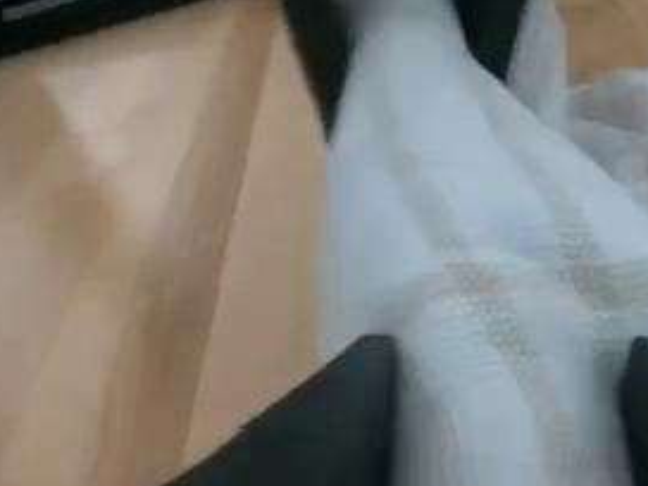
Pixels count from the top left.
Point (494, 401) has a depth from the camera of 3.6 in.
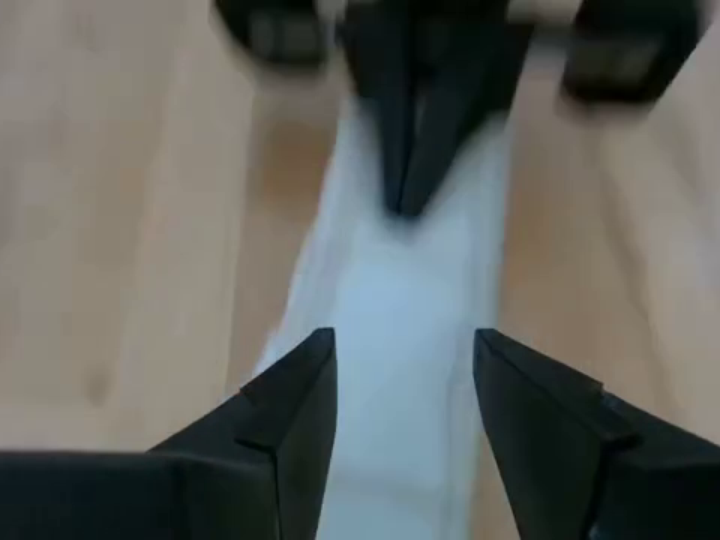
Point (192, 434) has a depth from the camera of 2.5 in.
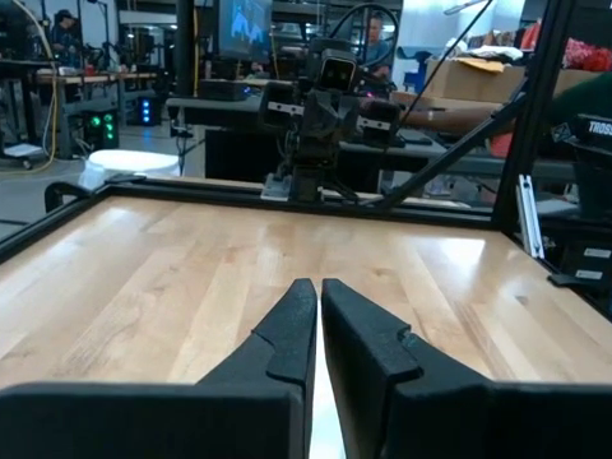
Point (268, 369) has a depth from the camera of 2.4 in.
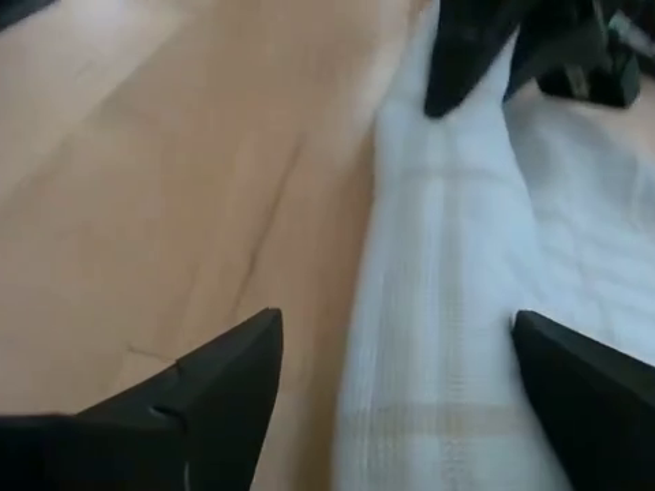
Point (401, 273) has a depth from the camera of 4.8 in.
